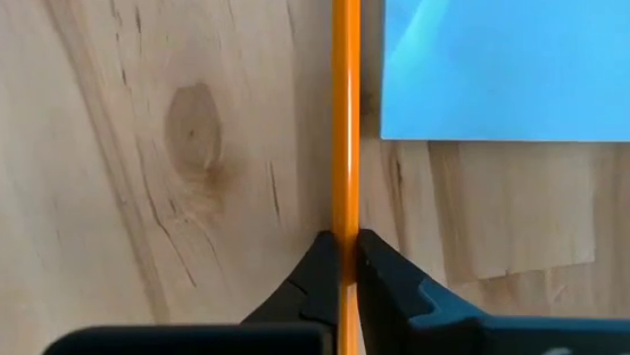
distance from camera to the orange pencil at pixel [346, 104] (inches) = 3.7
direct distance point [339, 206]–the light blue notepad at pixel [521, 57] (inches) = 2.4
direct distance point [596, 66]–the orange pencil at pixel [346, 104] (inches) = 2.5
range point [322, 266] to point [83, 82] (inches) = 3.4
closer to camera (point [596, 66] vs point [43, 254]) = point [596, 66]
